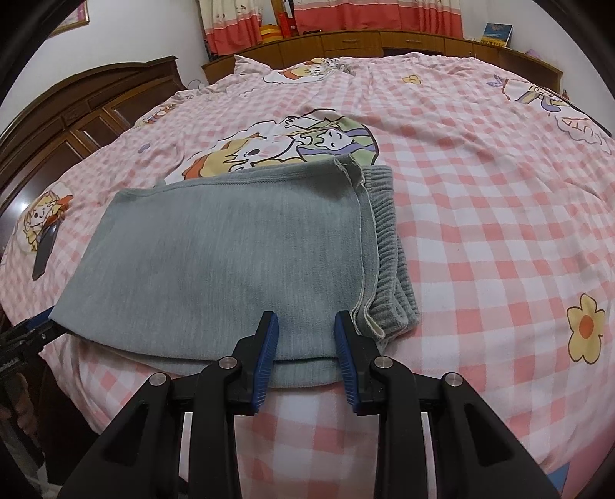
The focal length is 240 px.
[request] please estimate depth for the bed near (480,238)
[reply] roughly 138 mm
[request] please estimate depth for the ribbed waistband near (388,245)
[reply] roughly 128 mm
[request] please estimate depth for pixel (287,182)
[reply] roughly 178 mm
